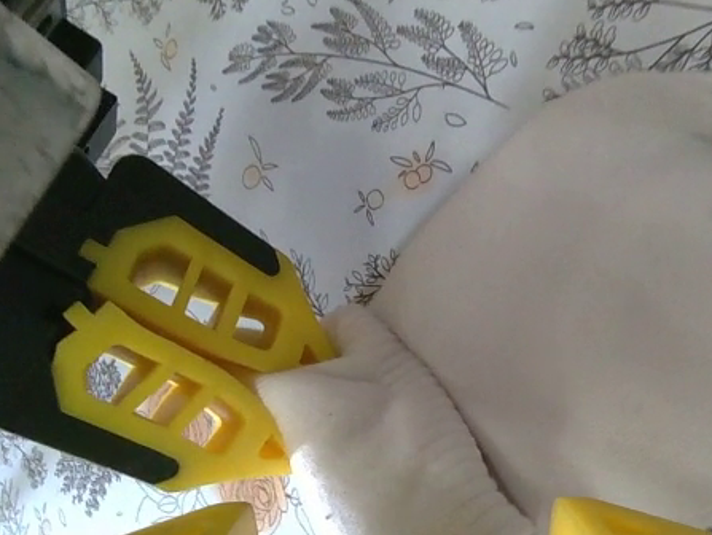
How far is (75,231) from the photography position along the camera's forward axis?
11.0cm

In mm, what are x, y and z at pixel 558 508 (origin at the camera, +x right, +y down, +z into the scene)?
(29, 35, 86)

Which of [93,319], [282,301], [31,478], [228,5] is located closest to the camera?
[93,319]

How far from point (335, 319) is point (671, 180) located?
0.265 feet

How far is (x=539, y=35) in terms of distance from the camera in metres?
0.146

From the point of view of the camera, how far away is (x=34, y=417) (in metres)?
0.104

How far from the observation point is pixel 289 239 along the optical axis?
192mm

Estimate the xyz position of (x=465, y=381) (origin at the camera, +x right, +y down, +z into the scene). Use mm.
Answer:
(25, 26, 139)

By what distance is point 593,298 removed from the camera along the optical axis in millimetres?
126

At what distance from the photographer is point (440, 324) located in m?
0.146

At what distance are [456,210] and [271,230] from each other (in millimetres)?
69

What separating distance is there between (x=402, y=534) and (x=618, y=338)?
5.7cm

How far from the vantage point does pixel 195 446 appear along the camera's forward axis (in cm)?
12.3

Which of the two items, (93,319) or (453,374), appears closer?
(93,319)

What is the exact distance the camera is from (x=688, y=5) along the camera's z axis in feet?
0.413

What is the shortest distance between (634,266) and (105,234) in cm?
10.1

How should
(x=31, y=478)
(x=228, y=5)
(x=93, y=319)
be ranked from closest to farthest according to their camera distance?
1. (x=93, y=319)
2. (x=228, y=5)
3. (x=31, y=478)

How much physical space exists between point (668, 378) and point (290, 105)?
0.135 m

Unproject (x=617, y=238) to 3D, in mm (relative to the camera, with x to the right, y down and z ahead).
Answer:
(54, -6, 125)

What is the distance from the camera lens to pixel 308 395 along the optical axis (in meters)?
0.128

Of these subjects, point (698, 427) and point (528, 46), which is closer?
point (698, 427)

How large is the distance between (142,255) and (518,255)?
3.07 inches

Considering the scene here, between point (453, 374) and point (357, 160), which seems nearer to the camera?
point (453, 374)
